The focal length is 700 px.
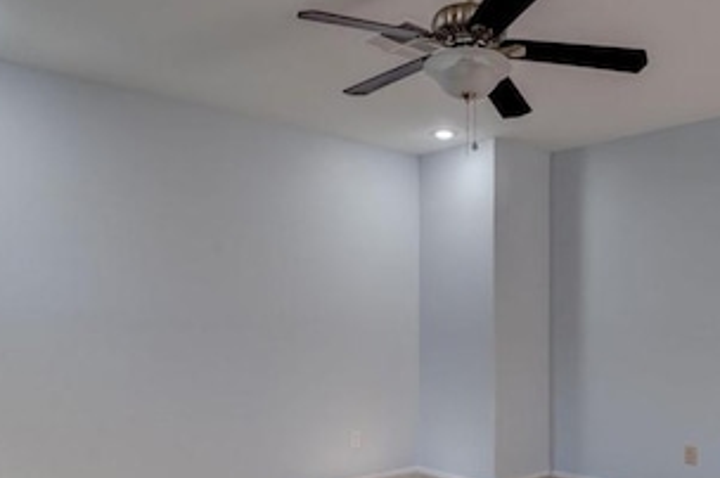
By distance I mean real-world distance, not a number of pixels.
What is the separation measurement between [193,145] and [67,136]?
678mm

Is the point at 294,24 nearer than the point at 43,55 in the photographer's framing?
Yes

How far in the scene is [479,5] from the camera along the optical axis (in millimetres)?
2295

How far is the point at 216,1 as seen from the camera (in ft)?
9.87

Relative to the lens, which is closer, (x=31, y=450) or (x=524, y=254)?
(x=31, y=450)

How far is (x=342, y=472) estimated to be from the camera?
4.78 meters

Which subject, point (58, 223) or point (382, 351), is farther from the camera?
point (382, 351)

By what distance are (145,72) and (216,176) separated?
30.5 inches

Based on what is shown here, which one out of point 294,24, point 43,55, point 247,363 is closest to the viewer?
point 294,24

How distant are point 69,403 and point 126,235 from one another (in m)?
0.96

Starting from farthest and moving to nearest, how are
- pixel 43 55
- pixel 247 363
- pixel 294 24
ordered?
pixel 247 363 → pixel 43 55 → pixel 294 24

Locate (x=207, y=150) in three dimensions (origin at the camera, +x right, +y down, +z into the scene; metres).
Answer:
(-0.89, -0.50, 4.48)

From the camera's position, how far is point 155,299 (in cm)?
419

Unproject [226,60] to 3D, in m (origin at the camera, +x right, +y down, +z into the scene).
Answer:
(-0.62, -0.84, 3.67)

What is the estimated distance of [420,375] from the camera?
525cm

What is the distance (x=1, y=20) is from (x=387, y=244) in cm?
271

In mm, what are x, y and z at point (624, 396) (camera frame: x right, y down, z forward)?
(1820, 1085, 4498)

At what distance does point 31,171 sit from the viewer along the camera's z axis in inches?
154

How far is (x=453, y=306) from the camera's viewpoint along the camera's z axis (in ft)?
16.5

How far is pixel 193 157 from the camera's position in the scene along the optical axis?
4.42m

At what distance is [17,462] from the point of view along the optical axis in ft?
12.0

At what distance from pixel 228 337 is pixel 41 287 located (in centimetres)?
106

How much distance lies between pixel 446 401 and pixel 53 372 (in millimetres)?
2554
